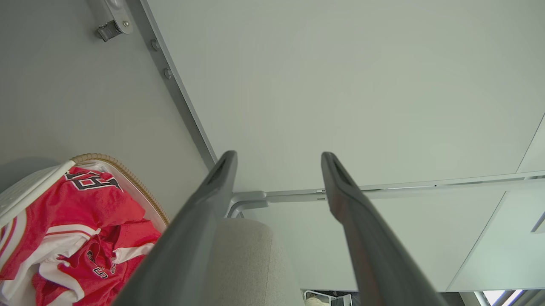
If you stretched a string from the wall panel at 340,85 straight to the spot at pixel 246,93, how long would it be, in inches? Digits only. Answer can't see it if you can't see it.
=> 12.2
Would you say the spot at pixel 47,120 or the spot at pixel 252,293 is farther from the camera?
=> spot at pixel 252,293
